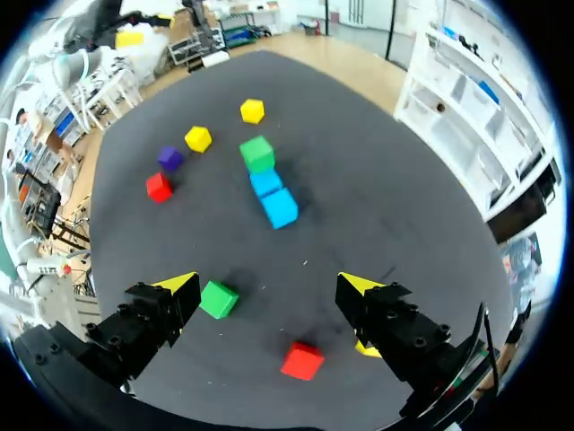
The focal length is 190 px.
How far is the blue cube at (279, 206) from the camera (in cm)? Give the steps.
True span: about 3.9 cm
Edge pixels: (273, 193), (288, 223)
Span in the image = sqrt((288 - 273)^2 + (223 - 193)^2) = 34 px
Distance from the camera = focal length * true span / span in the image = 190 * 3.9 / 34 = 21.8 cm
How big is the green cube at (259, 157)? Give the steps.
True span: about 4.0 cm
Edge pixels: (252, 139), (264, 170)
Span in the image = sqrt((264 - 252)^2 + (170 - 139)^2) = 33 px
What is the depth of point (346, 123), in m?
0.300
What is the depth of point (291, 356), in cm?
13.8
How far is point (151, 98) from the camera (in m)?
0.462
